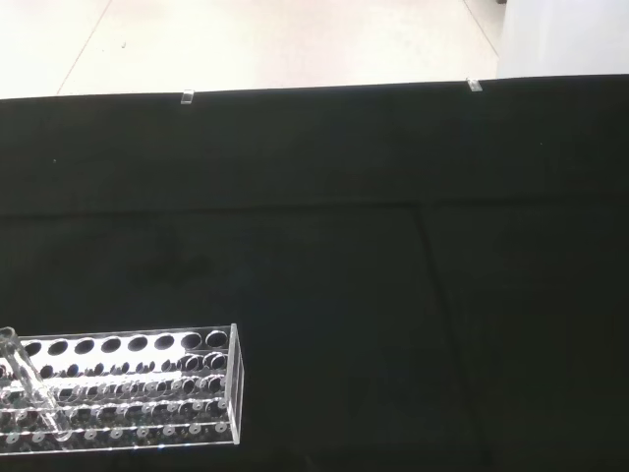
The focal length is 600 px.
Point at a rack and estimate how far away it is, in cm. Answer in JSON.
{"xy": [128, 383], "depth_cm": 53.4}
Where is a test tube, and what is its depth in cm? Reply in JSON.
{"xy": [27, 385], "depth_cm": 49.7}
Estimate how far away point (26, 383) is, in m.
0.493
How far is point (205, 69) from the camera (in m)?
2.679
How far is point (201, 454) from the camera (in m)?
0.539
